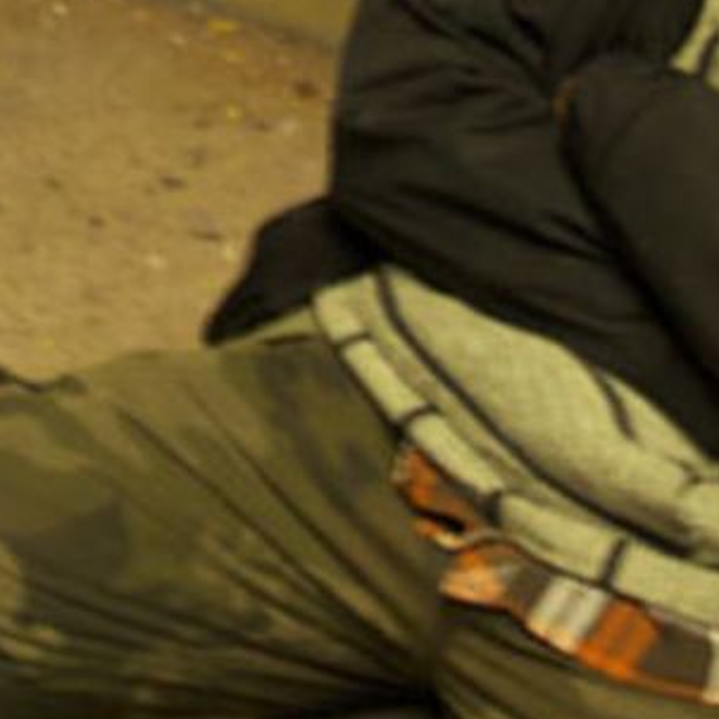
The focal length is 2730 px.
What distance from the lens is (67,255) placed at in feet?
12.0

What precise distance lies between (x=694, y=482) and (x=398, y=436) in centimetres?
27

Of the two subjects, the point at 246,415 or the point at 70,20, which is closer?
the point at 246,415

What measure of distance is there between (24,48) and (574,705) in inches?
91.1

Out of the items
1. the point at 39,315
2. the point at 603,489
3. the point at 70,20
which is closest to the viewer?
the point at 603,489

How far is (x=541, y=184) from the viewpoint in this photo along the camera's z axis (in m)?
2.17

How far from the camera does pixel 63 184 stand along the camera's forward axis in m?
3.81

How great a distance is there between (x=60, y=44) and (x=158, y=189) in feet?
1.48

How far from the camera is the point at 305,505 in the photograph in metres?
2.21

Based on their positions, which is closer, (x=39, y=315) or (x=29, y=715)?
(x=29, y=715)

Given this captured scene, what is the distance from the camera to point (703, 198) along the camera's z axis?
6.70ft

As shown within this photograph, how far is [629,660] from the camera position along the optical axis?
208 centimetres

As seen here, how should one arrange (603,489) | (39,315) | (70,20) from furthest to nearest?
(70,20) → (39,315) → (603,489)

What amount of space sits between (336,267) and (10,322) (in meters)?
1.18

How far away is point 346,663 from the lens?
86.1 inches

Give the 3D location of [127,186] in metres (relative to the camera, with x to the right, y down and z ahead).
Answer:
(-0.33, -0.24, 3.84)

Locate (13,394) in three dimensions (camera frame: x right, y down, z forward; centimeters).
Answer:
(-29, 3, 230)

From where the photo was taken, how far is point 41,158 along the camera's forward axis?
152 inches

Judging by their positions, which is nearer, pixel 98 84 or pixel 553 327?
pixel 553 327

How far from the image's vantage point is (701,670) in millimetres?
2070

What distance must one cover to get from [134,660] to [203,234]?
1.63 m

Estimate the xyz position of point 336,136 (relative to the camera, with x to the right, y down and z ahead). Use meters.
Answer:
(-0.02, -0.19, 2.29)

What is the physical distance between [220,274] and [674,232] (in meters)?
1.68
